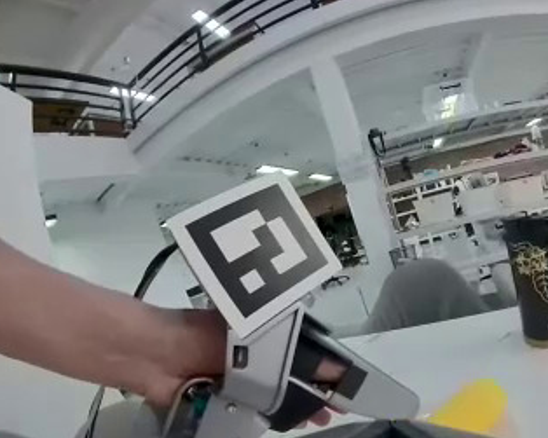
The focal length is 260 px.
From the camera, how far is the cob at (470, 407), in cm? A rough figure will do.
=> The camera is 15cm from the cob at (470, 407).
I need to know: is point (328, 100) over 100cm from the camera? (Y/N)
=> Y.
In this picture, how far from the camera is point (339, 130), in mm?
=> Approximately 2267mm.
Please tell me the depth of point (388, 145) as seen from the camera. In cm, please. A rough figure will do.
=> 245cm from the camera.
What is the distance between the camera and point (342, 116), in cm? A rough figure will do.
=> Maybe 225cm.
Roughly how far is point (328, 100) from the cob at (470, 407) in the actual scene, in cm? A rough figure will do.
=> That's roughly 247cm.
